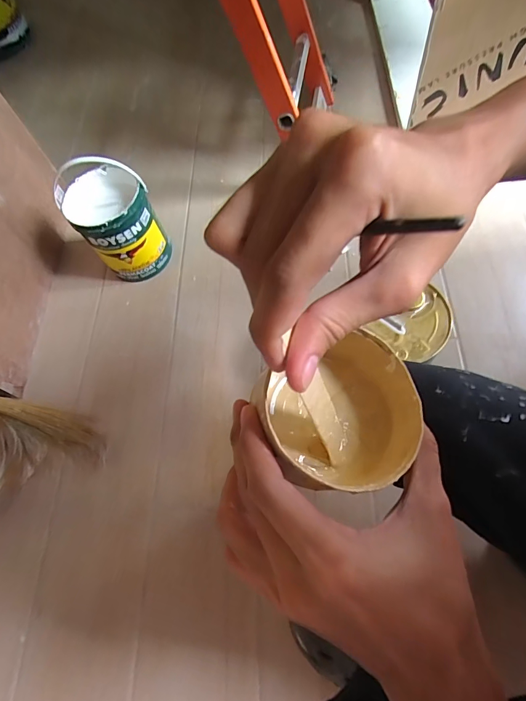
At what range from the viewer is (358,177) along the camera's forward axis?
115 mm

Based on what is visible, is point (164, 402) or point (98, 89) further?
point (98, 89)

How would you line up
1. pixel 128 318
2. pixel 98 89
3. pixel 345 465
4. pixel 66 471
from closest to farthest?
pixel 345 465 < pixel 66 471 < pixel 128 318 < pixel 98 89

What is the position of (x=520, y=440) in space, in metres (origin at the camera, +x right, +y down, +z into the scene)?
(0.251, 0.088, 0.370)

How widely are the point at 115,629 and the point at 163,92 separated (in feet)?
4.704

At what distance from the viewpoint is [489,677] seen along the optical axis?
0.521 feet

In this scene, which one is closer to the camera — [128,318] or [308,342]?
[308,342]

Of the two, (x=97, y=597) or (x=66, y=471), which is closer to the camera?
(x=97, y=597)

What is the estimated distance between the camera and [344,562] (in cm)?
15.0

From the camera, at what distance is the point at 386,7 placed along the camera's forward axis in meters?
1.194

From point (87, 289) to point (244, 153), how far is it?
0.613 meters

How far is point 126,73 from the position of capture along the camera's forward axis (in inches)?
47.67

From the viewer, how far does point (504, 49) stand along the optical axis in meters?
0.734

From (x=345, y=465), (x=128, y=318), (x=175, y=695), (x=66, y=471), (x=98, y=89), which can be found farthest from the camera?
(x=98, y=89)

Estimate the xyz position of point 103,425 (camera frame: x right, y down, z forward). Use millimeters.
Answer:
(-322, 151, 762)

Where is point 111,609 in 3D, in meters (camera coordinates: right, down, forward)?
(-0.248, 0.422, 0.617)

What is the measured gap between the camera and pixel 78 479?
2.372 feet

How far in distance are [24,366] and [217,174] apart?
0.717 metres

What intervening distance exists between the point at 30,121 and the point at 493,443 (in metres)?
1.584

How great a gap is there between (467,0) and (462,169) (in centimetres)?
76.8

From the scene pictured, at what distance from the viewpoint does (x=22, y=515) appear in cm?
72.0

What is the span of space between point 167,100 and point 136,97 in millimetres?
101

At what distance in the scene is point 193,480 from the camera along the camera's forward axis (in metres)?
0.700
